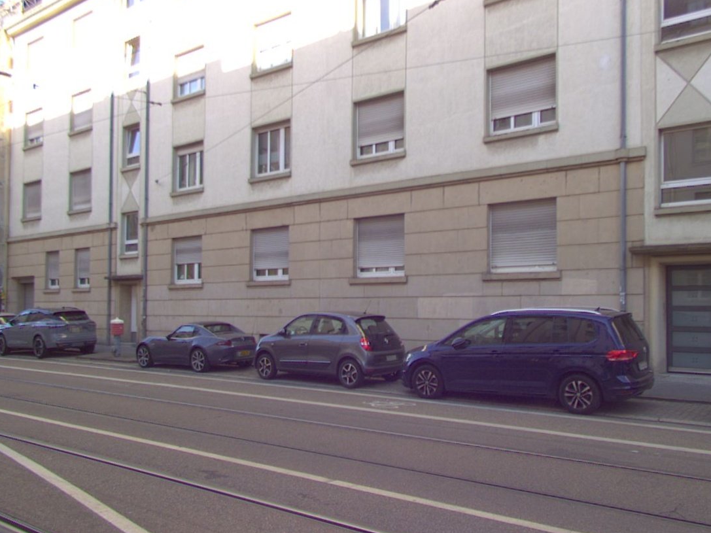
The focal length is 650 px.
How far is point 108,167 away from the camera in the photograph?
85.9 feet

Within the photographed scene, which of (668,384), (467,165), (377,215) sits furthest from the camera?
(377,215)

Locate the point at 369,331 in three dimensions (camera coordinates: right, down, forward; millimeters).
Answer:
(311, 1332, 13764)

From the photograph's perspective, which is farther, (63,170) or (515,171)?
(63,170)

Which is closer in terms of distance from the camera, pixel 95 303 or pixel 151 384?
pixel 151 384

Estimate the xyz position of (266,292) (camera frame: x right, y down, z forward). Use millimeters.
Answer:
(-2763, 769, 20207)

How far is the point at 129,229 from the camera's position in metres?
26.3

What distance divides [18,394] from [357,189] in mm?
9860

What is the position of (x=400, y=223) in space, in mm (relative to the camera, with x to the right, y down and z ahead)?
(1210, -1120, 17530)

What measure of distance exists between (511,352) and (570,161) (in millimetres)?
5510

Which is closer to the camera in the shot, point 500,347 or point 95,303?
point 500,347

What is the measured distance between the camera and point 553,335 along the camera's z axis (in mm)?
10629

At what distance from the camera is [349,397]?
38.6 feet

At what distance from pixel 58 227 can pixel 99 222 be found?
3183 millimetres

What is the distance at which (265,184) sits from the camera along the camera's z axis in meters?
20.5

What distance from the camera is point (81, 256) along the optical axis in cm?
2742

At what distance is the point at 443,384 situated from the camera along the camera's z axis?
38.2 ft

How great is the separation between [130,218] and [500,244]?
16.5 m

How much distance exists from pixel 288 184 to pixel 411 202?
454 cm

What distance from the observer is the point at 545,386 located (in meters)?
10.6

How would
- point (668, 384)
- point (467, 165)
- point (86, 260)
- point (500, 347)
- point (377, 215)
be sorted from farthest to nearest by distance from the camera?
point (86, 260), point (377, 215), point (467, 165), point (668, 384), point (500, 347)

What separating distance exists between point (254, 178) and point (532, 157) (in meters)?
9.42

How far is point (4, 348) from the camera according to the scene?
22.6m
